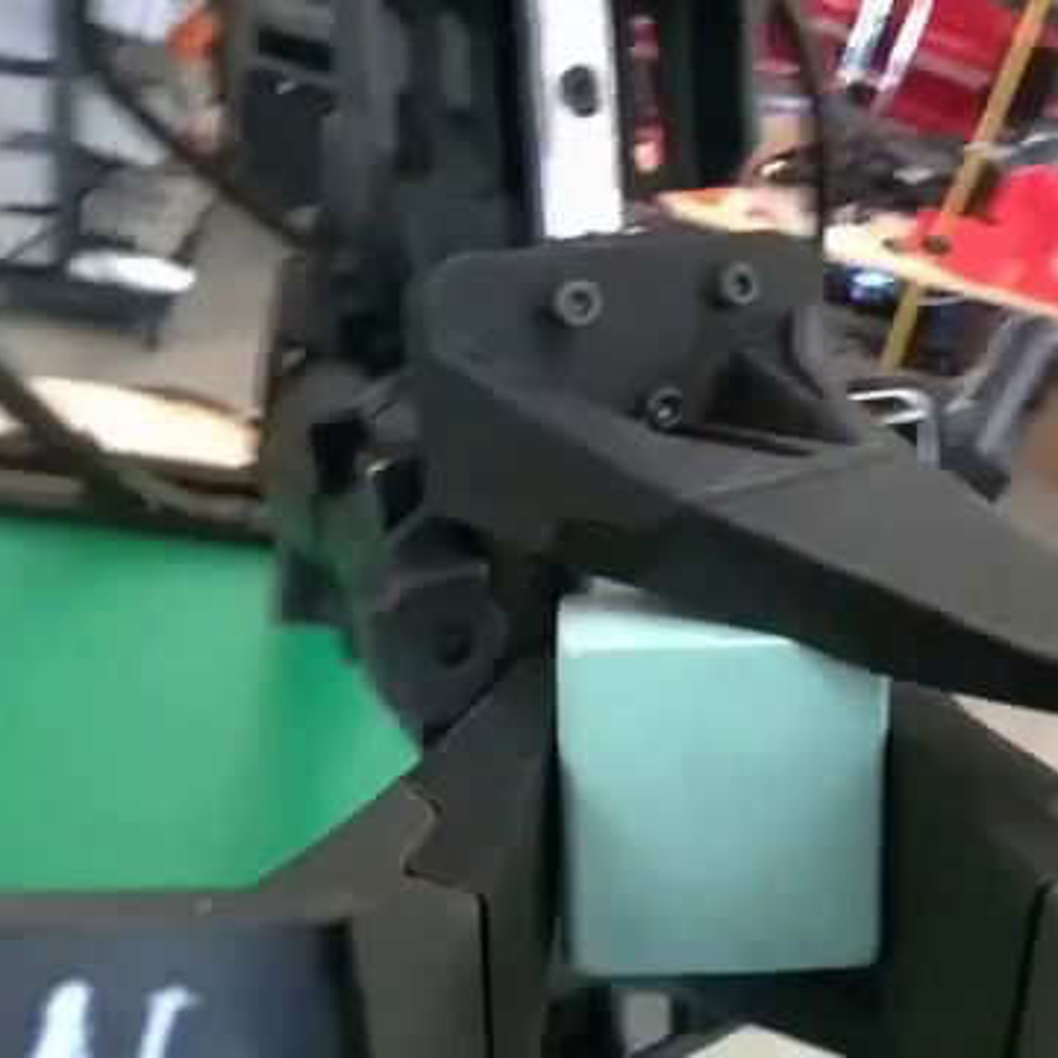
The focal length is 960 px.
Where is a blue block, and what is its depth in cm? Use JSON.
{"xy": [721, 730], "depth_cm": 7.9}
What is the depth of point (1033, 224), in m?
2.555
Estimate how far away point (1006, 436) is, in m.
3.263
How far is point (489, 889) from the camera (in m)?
0.065
